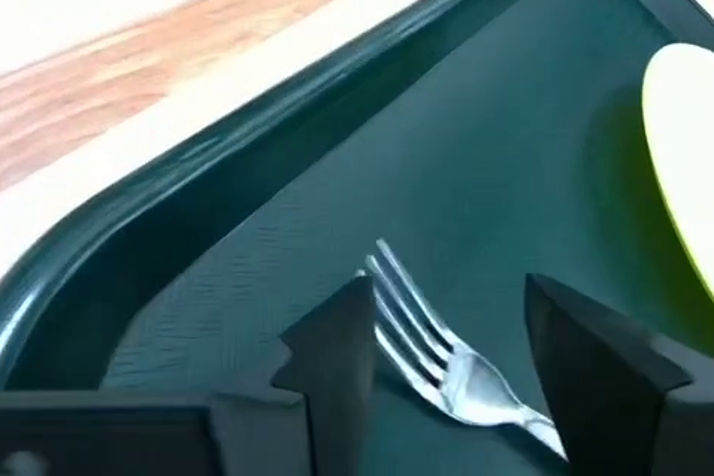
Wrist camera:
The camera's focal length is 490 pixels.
the tray at (448, 142) forward offset from fingertips along the gripper's pointing direction: 93 mm
shift to point the fingers at the fork: Right by 4 mm, then down by 40 mm
the fork z-depth: 145 mm
